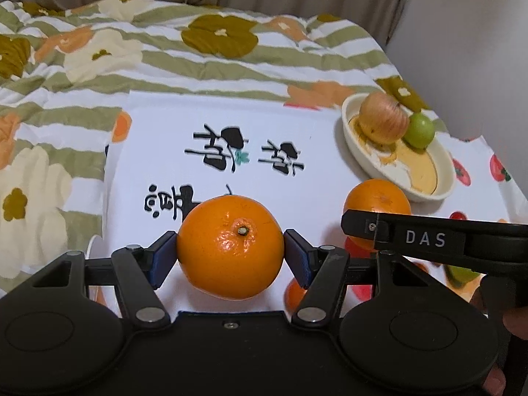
**More than 3 cm wide: is that true of the orange at <230, 244>? Reply YES or NO.**
YES.

**Tell me which of the cream plate at <372, 162> and the small green fruit at <419, 135> is more distant from the lens.**
The small green fruit.

**Find the distance between the floral striped quilt at <34, 99> and the camera. Give it in cm. Roughly is fine.**
59 cm.

